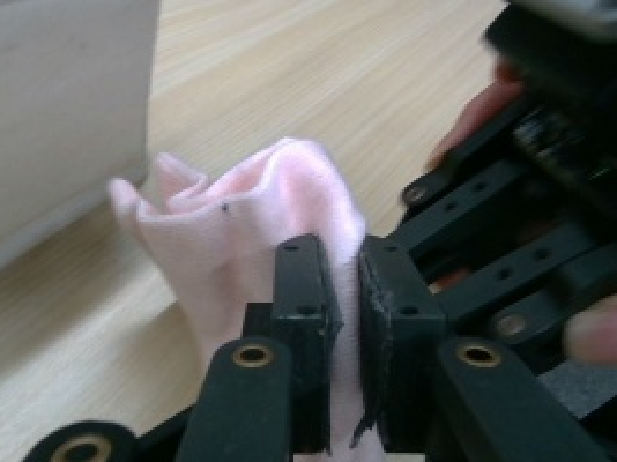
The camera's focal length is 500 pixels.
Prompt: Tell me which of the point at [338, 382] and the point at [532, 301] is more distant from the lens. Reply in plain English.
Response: The point at [532, 301] is deeper.

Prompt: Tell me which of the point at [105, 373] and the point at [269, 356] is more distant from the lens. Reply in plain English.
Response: The point at [105, 373] is deeper.

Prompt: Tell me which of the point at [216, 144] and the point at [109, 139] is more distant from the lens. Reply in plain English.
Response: The point at [216, 144] is deeper.

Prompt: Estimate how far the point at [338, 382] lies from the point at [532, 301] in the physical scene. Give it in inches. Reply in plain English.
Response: Roughly 2.4 inches in a straight line.

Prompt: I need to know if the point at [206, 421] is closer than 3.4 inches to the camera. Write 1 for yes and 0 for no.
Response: 1

